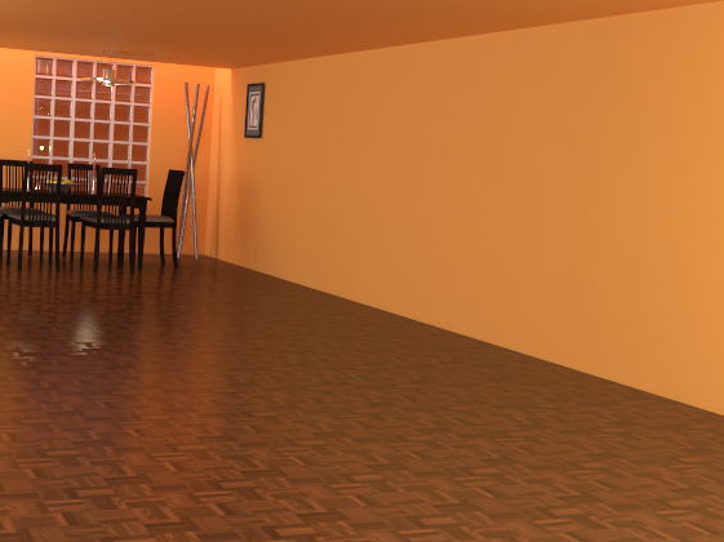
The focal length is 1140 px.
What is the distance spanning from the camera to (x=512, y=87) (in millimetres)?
6284

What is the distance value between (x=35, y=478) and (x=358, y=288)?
4803mm

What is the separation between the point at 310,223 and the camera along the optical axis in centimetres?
860

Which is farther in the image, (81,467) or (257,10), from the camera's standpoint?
(257,10)

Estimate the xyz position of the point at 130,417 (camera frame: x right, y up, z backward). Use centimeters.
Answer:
(-82, -52, -401)

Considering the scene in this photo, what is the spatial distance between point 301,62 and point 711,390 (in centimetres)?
481

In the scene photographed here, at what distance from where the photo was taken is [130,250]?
8740 mm

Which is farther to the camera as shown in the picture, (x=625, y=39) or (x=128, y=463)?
(x=625, y=39)

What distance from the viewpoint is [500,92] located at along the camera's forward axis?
6.39 m

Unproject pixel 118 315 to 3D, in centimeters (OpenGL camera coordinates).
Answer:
(-139, -25, -644)

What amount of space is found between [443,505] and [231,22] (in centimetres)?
409

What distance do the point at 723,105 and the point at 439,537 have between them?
2719 millimetres

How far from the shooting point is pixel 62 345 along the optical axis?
210 inches

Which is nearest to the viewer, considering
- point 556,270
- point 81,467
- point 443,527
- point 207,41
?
point 443,527

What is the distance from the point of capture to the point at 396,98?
7.44 metres

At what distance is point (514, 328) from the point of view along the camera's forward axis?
622 centimetres

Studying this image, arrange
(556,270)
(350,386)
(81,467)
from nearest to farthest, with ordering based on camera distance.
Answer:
(81,467), (350,386), (556,270)

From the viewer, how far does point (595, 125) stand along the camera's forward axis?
5.66m

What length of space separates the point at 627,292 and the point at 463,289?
1.41 m

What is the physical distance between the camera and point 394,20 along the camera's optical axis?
6.13 m

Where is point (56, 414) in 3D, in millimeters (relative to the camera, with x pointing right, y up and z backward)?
(-1076, -507, -3954)

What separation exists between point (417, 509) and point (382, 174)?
15.0 feet

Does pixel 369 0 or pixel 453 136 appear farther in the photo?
pixel 453 136
